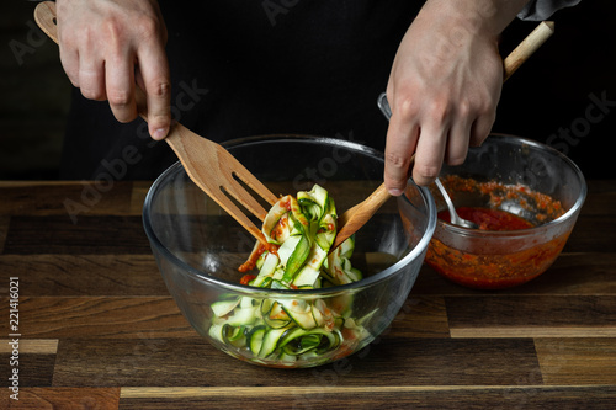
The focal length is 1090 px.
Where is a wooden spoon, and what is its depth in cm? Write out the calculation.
Location: (381, 193)
Edges: (332, 248), (551, 21)
Size in the image = √((551 - 332)² + (248 - 21)²) = 315 px
Physical size ≈ 24.9 cm
Distance = focal length × physical size / size in the image = 1090 × 24.9 / 315 = 86.2 cm
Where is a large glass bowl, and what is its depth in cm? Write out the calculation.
Location: (224, 244)
Edges: (150, 244), (426, 244)
Size in the image = 426 - 150 = 276 px
Physical size ≈ 23.7 cm
Distance = focal length × physical size / size in the image = 1090 × 23.7 / 276 = 93.6 cm
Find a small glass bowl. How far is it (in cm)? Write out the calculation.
Location: (515, 193)
Edges: (453, 281), (556, 150)
Size in the image = √((556 - 453)² + (281 - 150)²) = 167 px
Physical size ≈ 15.0 cm
Distance = focal length × physical size / size in the image = 1090 × 15.0 / 167 = 97.9 cm
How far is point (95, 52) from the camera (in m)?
0.859
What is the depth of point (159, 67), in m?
0.856
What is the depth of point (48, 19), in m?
0.913
